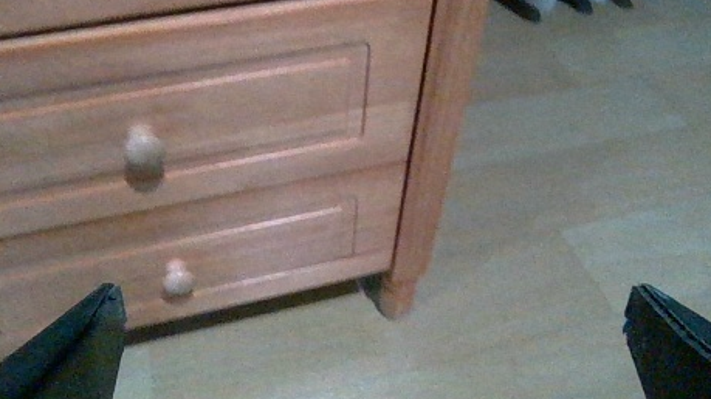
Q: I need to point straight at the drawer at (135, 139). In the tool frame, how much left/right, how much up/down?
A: Move the gripper 12.2 centimetres left and 10.3 centimetres down.
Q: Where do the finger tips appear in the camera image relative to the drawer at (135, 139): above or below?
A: The finger tips appear below the drawer at (135, 139) in the camera image.
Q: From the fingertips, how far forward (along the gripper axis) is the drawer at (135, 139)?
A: 25.9 centimetres more.
